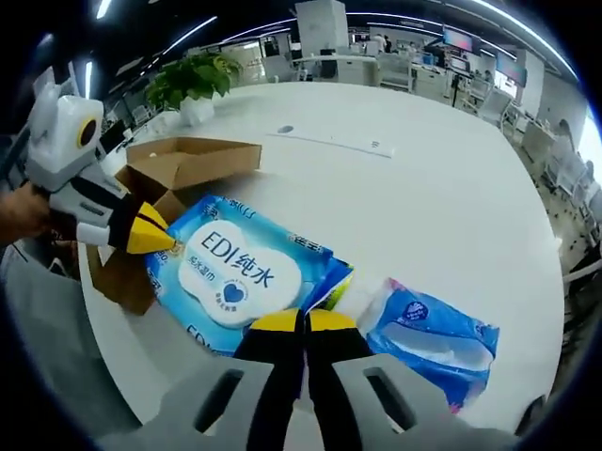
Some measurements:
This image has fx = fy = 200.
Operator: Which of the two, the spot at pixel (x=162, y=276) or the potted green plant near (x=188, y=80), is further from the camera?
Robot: That would be the potted green plant near (x=188, y=80).
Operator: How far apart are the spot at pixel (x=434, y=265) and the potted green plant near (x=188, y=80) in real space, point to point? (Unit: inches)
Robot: About 31.7 in apart.
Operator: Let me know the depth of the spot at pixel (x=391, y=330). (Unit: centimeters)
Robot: Looks like 10.9 cm.
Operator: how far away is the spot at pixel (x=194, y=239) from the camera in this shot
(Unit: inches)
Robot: Roughly 6.2 in.
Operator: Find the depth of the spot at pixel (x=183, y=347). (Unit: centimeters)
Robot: Somewhere near 15.7 cm.
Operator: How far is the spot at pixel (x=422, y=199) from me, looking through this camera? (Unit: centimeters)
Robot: 24.9 cm.
